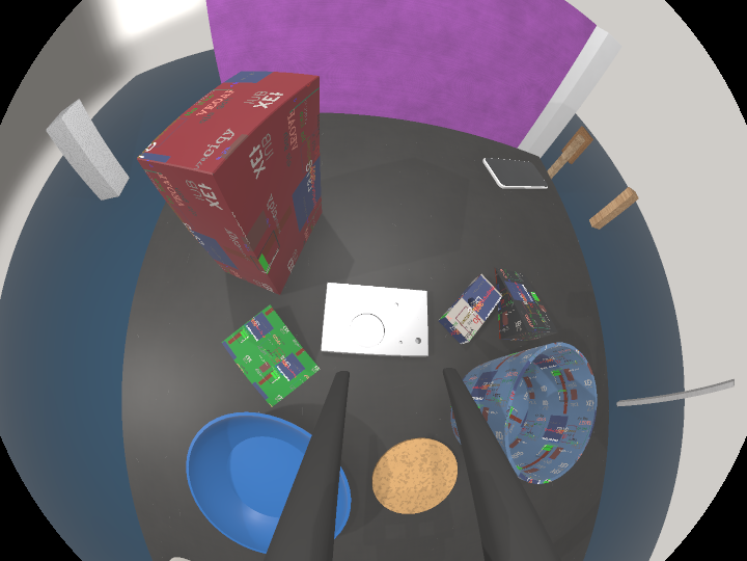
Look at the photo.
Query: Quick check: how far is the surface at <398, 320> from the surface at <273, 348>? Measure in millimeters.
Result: 140 millimetres.
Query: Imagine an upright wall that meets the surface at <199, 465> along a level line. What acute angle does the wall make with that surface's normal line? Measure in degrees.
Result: 57°.
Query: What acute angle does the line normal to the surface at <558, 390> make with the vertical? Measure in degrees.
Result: 88°.
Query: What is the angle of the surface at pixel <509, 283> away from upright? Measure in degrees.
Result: 61°.
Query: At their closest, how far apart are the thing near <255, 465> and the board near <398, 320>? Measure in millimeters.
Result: 82 millimetres.
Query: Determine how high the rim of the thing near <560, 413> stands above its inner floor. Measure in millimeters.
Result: 108 millimetres.
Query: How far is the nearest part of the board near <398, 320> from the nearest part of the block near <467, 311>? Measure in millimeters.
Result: 17 millimetres.
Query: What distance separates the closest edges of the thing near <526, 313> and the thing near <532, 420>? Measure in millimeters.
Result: 25 millimetres.
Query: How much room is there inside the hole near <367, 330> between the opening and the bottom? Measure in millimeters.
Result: 5 millimetres.
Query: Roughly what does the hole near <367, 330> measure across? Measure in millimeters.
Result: 38 millimetres.
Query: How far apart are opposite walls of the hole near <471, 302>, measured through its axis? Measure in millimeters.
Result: 12 millimetres.
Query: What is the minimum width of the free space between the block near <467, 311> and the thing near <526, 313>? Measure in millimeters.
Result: 6 millimetres.
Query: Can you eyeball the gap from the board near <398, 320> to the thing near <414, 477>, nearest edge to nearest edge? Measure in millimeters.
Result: 95 millimetres.
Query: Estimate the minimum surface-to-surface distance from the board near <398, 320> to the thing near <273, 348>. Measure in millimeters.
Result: 13 millimetres.
